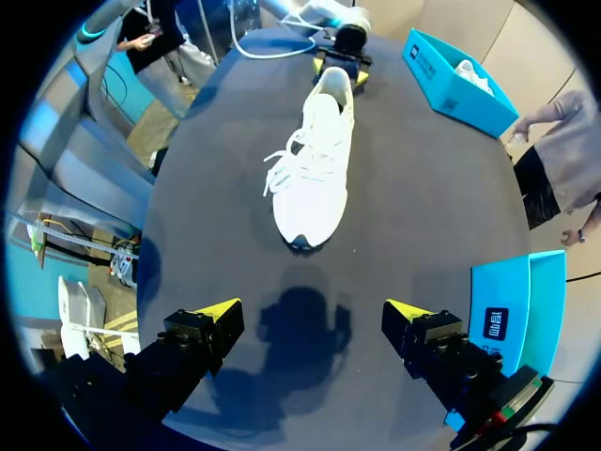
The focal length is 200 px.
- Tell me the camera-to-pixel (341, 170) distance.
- 25.1 cm
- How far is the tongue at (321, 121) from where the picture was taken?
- 25.0 cm
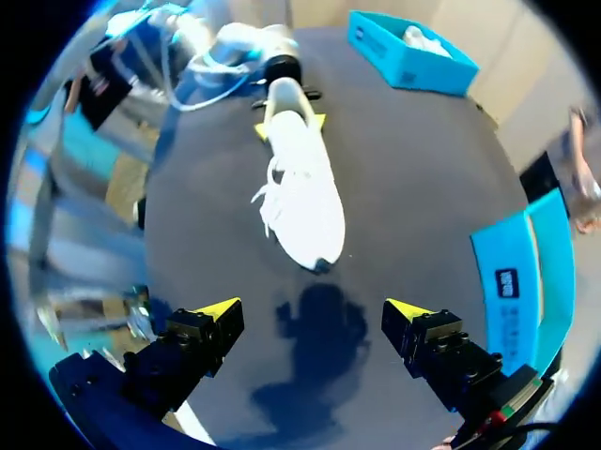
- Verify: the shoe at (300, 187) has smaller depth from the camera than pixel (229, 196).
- yes
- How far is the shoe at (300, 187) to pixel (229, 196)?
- 15.9 cm
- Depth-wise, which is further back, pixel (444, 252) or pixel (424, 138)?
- pixel (424, 138)
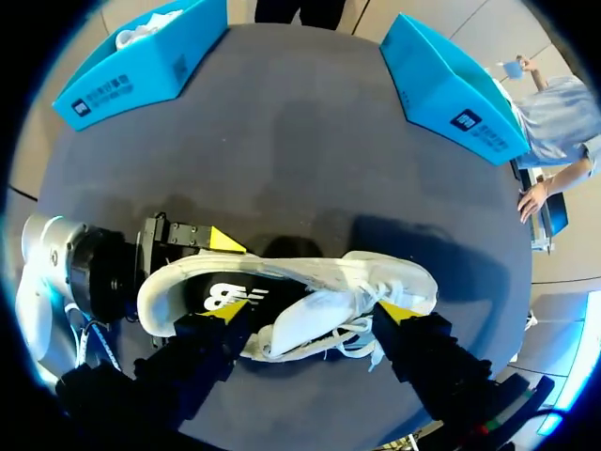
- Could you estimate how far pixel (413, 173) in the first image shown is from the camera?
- 32.7 cm
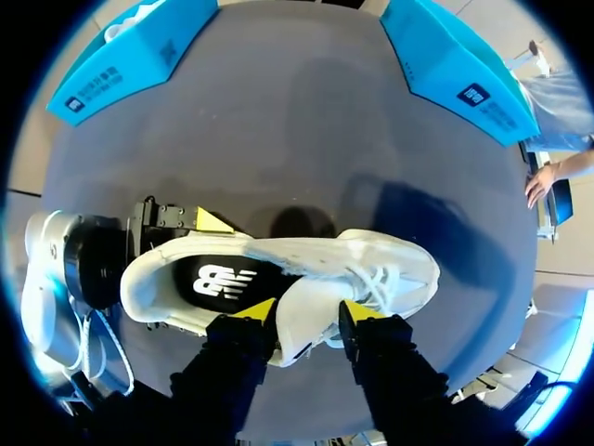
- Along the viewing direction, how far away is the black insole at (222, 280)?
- 16.0 cm
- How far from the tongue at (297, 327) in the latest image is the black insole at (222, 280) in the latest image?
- 9.2 cm
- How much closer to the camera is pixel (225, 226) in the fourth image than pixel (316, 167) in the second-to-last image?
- 7.8 cm
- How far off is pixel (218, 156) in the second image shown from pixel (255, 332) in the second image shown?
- 33.3 cm
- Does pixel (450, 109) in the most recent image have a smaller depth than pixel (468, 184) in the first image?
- yes
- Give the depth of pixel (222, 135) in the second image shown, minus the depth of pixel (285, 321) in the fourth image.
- 25.5 cm
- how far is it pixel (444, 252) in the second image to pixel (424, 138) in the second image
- 24.1 cm
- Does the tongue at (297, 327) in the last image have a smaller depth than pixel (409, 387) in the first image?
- yes
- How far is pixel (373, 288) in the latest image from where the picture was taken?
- 13.3 cm
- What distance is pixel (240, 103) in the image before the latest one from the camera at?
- 23.4 cm
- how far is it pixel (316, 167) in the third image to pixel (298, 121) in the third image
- 7.9 cm
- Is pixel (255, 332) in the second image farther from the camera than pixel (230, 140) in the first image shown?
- no
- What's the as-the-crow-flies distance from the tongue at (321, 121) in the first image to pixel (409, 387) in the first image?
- 45.4 cm
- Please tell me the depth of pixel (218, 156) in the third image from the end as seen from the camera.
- 34.5 cm
